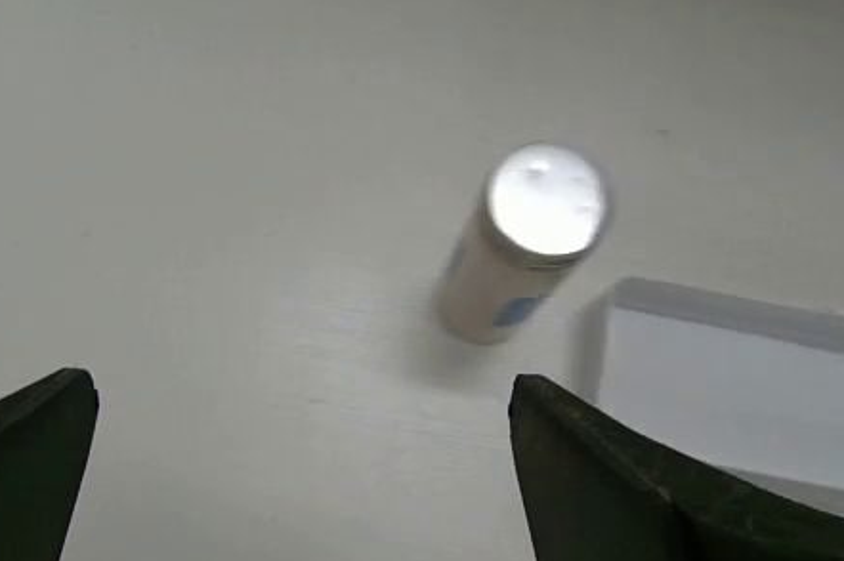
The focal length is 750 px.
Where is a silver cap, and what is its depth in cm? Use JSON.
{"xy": [545, 193], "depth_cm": 33.4}
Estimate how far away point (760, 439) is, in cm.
44.8
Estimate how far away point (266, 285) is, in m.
0.47
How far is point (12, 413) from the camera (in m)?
0.12
